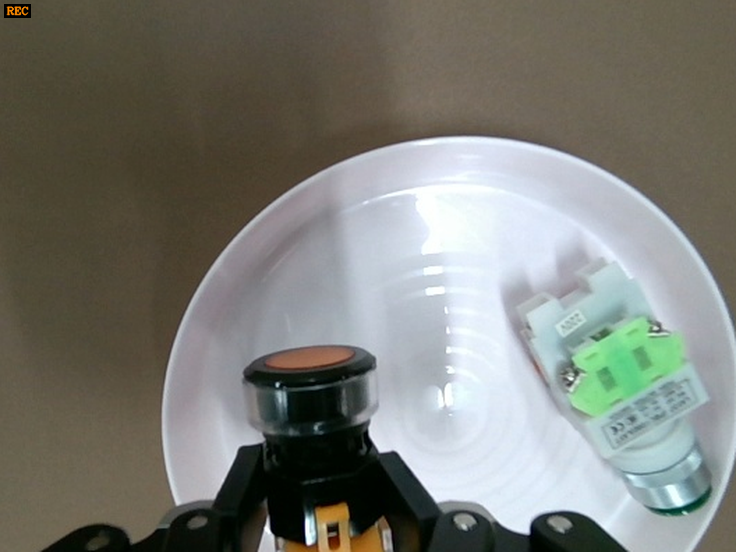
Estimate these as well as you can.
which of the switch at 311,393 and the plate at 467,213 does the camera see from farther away The plate is the more distant one.
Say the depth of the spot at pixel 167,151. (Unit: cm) I'd say 17cm.
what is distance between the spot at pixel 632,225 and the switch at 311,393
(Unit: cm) Roughly 11cm in a straight line.
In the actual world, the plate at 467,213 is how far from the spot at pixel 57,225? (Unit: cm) approx 13cm
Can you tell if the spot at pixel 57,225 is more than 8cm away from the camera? Yes.
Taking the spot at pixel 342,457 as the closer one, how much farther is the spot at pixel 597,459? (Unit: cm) It's 6cm deeper.
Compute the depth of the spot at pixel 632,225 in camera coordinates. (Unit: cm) 17cm, roughly.
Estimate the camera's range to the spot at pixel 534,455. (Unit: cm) It's roughly 19cm from the lens.
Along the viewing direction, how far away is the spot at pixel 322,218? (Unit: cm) 17cm or so.
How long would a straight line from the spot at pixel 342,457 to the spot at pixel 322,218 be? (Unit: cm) I get 7cm.
